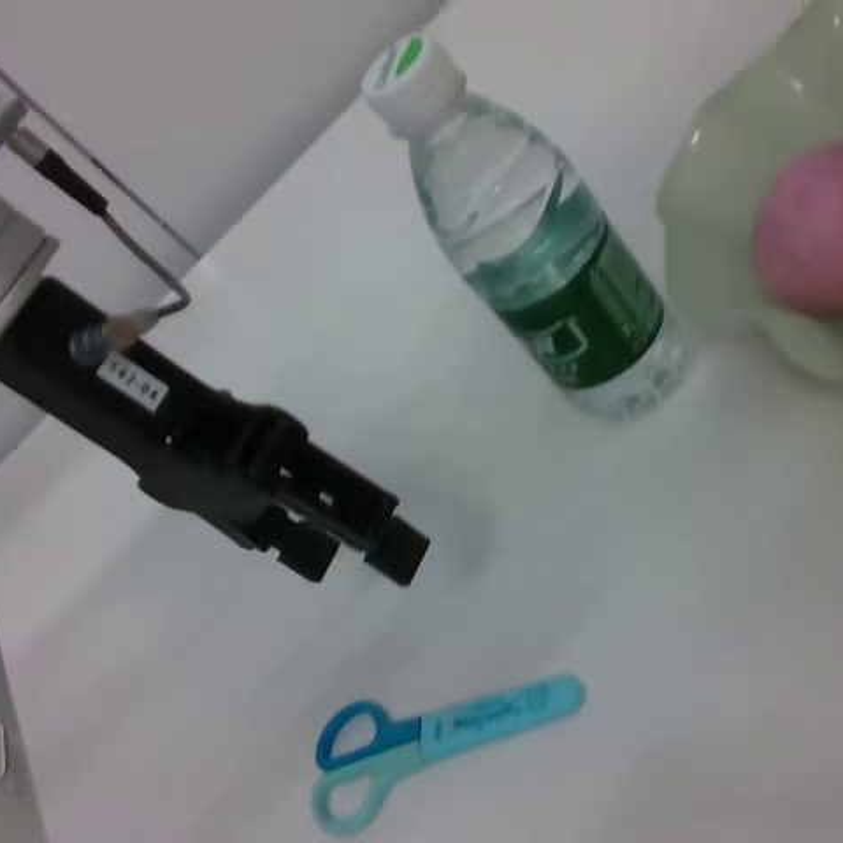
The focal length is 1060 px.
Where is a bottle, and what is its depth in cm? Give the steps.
Location: (538, 264)
Edges: (397, 41), (644, 412)
Size in pixels = √((644 - 397)² + (412 - 41)²) = 446 px
Real size ≈ 17.8 cm
Depth = focal length · real size / size in pixels = 1060 · 17.8 / 446 = 42.3 cm
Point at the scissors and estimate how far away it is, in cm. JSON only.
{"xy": [434, 743], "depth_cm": 40.1}
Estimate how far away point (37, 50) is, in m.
0.732
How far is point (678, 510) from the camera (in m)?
0.411
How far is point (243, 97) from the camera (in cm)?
81.1
